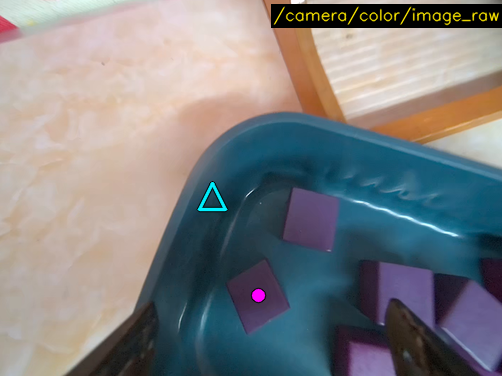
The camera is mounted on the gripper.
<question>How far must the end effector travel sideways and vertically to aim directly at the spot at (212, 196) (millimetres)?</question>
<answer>31 to the left; 18 up</answer>
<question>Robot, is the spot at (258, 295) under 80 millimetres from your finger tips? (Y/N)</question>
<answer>Y.</answer>
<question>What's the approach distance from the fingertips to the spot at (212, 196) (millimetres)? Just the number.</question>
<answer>52</answer>
